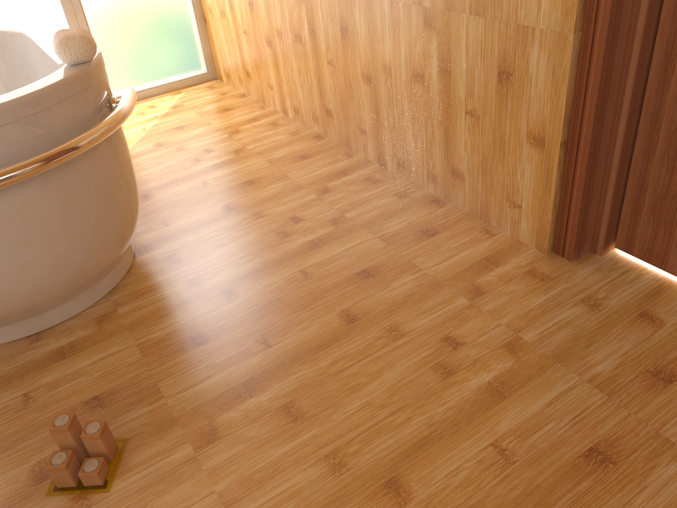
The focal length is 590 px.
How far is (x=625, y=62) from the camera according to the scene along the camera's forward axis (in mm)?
1470

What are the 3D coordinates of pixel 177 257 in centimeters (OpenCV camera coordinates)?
(-55, 1, 200)

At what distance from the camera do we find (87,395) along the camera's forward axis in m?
1.50

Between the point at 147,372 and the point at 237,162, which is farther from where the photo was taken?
the point at 237,162

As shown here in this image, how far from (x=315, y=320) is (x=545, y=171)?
2.57ft

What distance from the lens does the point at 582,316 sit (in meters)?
1.56

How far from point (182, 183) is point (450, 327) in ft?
4.60

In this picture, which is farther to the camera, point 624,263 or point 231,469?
point 624,263

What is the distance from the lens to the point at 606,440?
1.24m

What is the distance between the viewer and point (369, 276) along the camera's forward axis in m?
1.80

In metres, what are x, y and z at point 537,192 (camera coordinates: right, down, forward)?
(0.59, -0.18, 1.74)

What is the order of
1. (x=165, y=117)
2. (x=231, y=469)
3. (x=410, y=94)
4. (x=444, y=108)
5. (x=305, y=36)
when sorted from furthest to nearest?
(x=165, y=117), (x=305, y=36), (x=410, y=94), (x=444, y=108), (x=231, y=469)

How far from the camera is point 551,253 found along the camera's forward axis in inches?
71.1

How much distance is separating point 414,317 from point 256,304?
468mm

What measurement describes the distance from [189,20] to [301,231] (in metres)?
2.07

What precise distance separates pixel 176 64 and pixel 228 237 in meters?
1.92

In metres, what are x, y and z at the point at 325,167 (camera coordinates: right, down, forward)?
(-0.05, -0.36, 2.46)

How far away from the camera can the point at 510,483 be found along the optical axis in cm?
118

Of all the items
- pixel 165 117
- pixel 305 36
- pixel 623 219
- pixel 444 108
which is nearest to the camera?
pixel 623 219

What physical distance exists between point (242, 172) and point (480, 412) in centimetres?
155

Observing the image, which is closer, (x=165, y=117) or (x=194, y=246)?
(x=194, y=246)

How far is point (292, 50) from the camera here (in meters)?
2.69

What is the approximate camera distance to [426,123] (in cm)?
206
